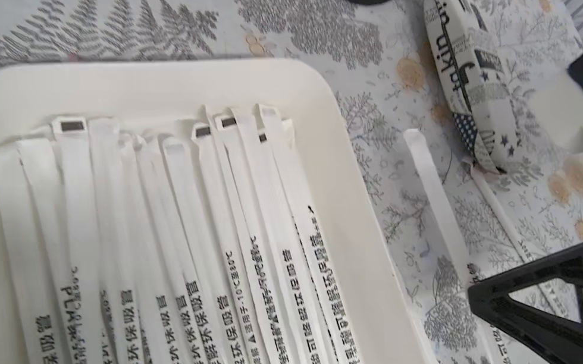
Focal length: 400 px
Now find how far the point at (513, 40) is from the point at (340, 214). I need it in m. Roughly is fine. 0.32 meters
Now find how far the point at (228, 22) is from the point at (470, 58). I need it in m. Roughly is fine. 0.19 meters
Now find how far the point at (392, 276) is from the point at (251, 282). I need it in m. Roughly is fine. 0.08 meters
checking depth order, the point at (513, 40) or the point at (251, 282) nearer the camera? The point at (251, 282)
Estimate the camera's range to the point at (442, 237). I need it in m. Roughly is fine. 0.31 meters
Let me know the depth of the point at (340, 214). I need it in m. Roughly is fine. 0.24 meters
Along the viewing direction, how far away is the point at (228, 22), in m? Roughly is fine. 0.28 meters
